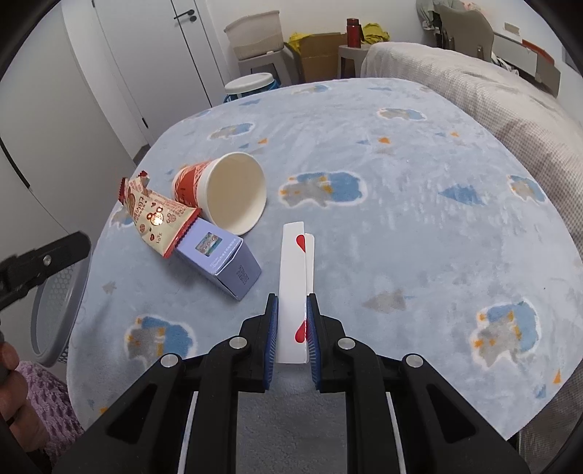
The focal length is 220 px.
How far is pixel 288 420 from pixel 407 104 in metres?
0.479

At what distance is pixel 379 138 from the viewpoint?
0.257 meters

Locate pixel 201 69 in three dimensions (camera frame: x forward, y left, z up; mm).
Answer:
(1190, 680, 1313)

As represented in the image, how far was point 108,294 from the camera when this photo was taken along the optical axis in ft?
0.638

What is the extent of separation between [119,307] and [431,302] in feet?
0.956

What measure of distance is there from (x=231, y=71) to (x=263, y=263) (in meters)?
1.747

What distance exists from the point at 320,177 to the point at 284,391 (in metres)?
0.200

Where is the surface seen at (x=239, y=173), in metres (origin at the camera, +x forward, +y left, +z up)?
(0.179, 0.044, 0.060)

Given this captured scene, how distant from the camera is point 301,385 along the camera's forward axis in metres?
0.122

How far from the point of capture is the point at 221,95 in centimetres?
142.0

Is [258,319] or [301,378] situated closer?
[258,319]

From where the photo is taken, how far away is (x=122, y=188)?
0.184 meters

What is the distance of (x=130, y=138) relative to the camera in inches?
54.17

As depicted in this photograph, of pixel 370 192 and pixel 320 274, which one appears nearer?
pixel 320 274

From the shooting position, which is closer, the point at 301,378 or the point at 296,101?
the point at 301,378

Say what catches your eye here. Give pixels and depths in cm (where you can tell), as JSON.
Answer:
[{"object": "white heart-printed strip", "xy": [293, 270], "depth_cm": 12.9}, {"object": "bed", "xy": [474, 95]}, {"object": "purple carton", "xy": [222, 263], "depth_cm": 13.5}, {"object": "tipped paper cup", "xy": [226, 193], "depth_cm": 17.5}, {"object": "red snack wrapper", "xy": [153, 219], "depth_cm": 15.2}]

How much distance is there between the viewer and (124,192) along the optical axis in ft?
0.592

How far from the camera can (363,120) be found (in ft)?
0.954
